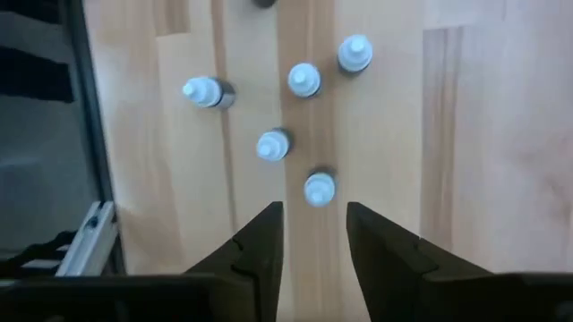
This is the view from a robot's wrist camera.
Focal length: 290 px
How far off is pixel 379,283 from whoever took this picture in millimetres? Answer in a sentence. -> Pixel 379,283 sits about 77 millimeters away.
How far into the scene is pixel 452,216, counting from the camera in millimetres? Tell me briefly. -> About 189 millimeters.
Estimate how far pixel 379,283 lies from pixel 452,216 in the physical scene. Measure in millimetres. Answer in a sentence. -> I get 140 millimeters.
